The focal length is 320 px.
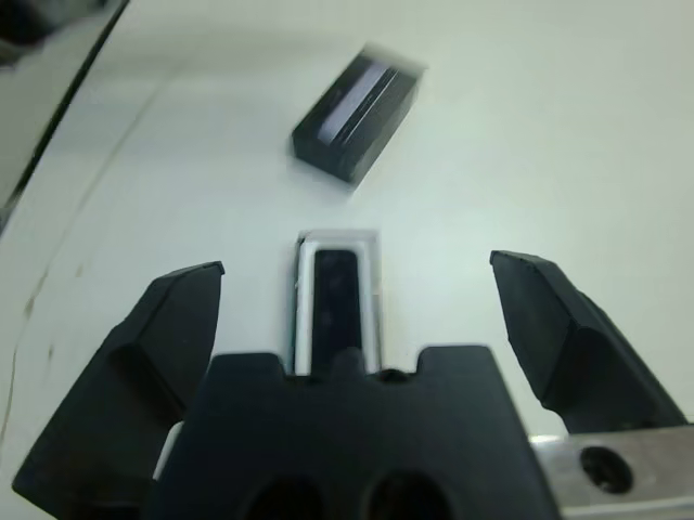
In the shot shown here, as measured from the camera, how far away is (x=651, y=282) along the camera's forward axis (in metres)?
0.232

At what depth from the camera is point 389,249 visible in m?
0.225

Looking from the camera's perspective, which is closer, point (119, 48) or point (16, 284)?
point (16, 284)

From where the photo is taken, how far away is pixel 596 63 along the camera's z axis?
328 mm

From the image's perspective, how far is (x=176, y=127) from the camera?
0.814ft

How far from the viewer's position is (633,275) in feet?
0.766

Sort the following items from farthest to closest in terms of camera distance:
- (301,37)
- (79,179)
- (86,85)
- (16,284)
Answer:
(301,37)
(86,85)
(79,179)
(16,284)

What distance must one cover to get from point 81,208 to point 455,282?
257mm

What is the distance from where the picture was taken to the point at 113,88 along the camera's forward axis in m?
0.258

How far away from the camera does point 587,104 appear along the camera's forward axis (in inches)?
11.89

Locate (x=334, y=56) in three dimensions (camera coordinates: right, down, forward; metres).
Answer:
(-0.022, -0.204, 0.296)

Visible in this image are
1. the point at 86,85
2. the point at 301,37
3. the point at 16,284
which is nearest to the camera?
the point at 16,284

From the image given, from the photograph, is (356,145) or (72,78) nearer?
(356,145)

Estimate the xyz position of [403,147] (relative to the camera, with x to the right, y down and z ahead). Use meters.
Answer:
(0.037, -0.106, 0.262)

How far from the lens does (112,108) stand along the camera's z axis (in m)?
0.249

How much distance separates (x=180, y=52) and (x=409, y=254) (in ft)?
0.895

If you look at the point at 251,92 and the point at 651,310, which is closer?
the point at 651,310

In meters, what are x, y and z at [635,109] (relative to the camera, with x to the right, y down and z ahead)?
(0.269, -0.163, 0.305)

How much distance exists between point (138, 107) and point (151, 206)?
0.320ft

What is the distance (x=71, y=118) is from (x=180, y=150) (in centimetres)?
9.3

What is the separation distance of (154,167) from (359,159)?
0.487ft

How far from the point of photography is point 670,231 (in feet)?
0.826

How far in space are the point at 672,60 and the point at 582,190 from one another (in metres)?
0.261
